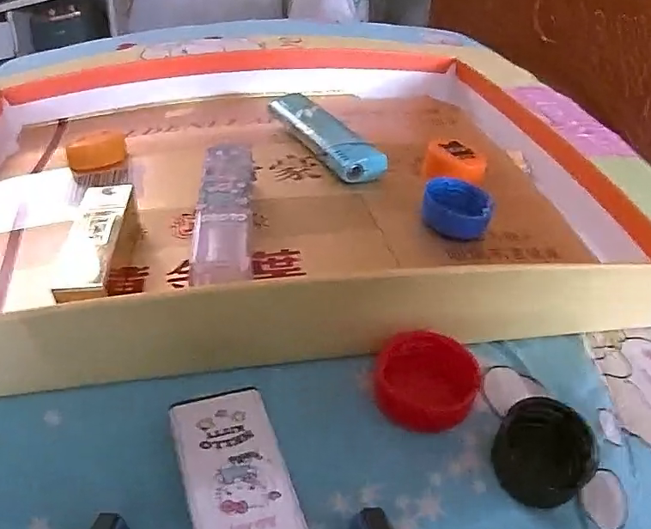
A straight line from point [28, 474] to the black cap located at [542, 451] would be 5.5 in long.
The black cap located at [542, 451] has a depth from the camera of 5.0 in.
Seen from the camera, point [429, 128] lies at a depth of 11.9 in.
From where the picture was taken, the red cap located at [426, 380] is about 5.8 in away.
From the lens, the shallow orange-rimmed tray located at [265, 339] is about 5.7 in away.
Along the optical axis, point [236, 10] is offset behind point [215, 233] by 69.9 in.
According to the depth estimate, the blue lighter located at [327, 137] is 9.7 in from the camera.
